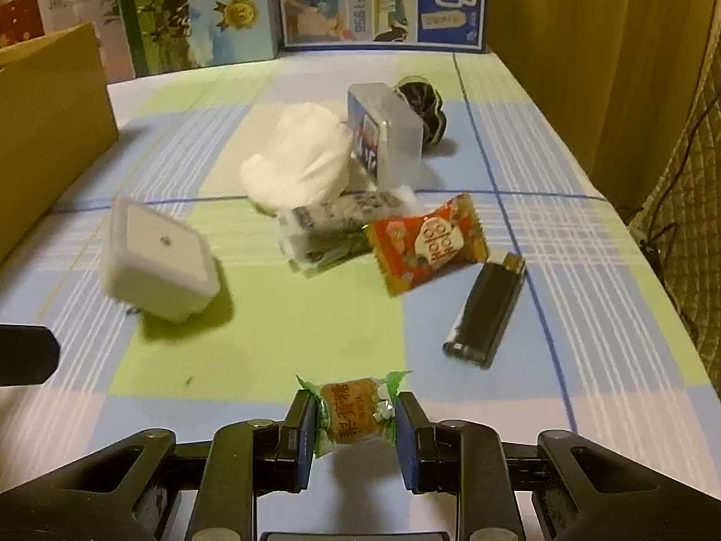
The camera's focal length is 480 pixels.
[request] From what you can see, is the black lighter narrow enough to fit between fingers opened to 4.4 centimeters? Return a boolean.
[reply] True
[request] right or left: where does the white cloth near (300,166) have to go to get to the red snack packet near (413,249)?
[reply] Right
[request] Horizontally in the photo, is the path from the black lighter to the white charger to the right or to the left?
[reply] Left
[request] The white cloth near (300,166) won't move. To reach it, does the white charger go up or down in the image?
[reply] Up
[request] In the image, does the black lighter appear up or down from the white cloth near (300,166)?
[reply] Down
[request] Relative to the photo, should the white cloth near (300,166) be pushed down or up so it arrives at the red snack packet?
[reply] Down
